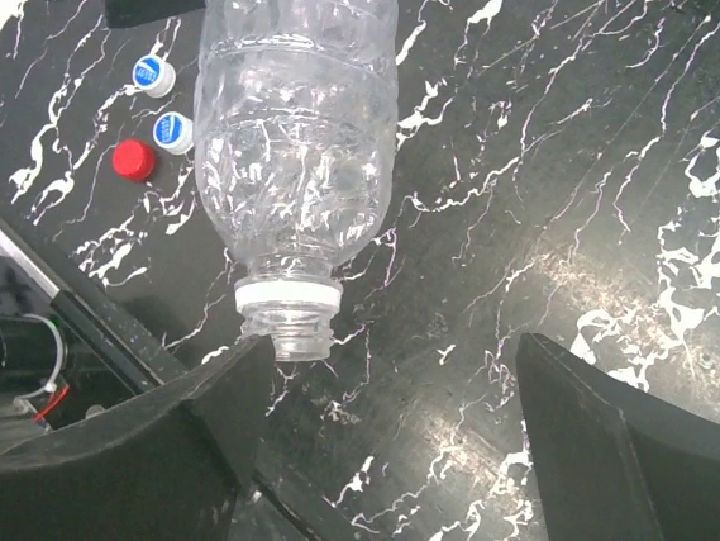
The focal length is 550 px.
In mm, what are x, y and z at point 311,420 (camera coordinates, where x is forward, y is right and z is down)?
(390, -33, 105)

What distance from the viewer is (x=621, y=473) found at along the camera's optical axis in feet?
0.264

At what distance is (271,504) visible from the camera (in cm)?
39.5

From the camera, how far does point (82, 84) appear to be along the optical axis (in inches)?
19.39

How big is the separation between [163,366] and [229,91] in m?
0.313

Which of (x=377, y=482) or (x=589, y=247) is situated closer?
(x=589, y=247)

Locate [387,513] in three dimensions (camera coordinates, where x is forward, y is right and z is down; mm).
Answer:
(365, 19, 163)

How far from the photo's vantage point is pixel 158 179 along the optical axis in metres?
0.456

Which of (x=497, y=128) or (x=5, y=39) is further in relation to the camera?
(x=5, y=39)

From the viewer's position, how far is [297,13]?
0.172m

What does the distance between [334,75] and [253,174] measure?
4.1cm

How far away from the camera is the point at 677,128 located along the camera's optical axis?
33.8 cm

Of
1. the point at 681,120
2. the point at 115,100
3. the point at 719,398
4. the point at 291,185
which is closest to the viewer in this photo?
the point at 291,185

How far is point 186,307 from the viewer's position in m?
0.433

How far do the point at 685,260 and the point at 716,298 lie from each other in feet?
0.096

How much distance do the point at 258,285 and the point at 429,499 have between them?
0.254 metres

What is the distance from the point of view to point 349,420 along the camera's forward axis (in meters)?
0.382

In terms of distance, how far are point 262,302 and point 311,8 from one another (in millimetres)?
92

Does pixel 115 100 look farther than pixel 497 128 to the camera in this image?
Yes

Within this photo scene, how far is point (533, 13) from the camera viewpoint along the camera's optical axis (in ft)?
1.237

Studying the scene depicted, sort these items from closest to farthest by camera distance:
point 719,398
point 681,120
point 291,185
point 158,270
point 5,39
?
point 291,185, point 719,398, point 681,120, point 158,270, point 5,39

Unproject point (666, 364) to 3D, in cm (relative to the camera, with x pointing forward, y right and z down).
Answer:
(32.4, 18.9, 5.8)

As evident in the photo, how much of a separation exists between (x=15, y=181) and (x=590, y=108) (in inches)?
18.87
